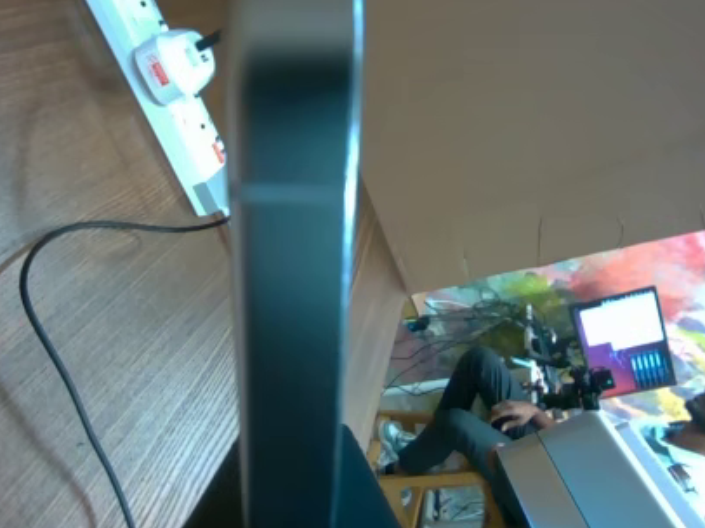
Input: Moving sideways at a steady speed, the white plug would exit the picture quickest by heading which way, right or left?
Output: left
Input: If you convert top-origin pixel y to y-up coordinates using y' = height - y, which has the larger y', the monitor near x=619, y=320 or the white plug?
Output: the white plug
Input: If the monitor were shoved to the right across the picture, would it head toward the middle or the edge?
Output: the edge
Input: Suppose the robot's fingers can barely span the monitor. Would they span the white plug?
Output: yes
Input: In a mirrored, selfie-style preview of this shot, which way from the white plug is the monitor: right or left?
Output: left
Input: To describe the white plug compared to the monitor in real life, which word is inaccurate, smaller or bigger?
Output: bigger
